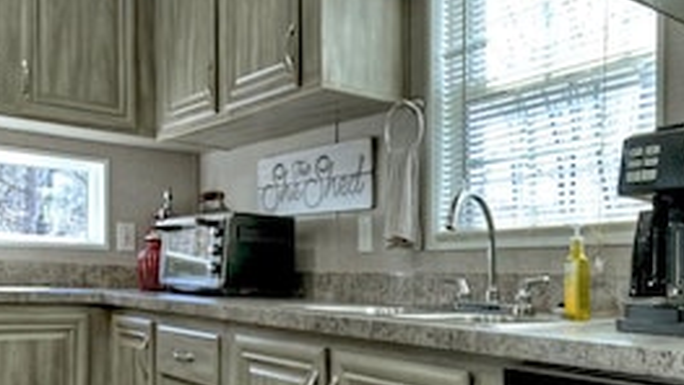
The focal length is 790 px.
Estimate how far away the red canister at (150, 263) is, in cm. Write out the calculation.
Endpoints: (151, 229), (148, 291)
True size ≈ 25.5 cm
Size in the image = sqrt((151 - 148)^2 + (291 - 229)^2) = 62 px
Depth = focal length * true size / size in the image = 790 * 25.5 / 62 = 324.9 cm
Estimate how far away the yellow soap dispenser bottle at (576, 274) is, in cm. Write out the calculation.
Endpoints: (577, 228), (576, 321)
True size ≈ 22.4 cm
Size in the image = sqrt((577 - 576)^2 + (321 - 228)^2) = 93 px
Depth = focal length * true size / size in the image = 790 * 22.4 / 93 = 190.3 cm
